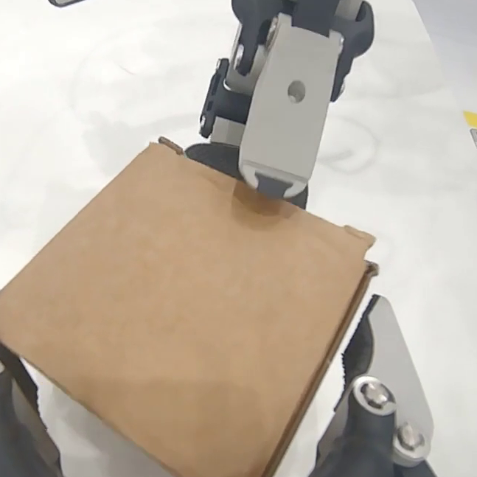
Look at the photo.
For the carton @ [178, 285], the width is 83 mm.
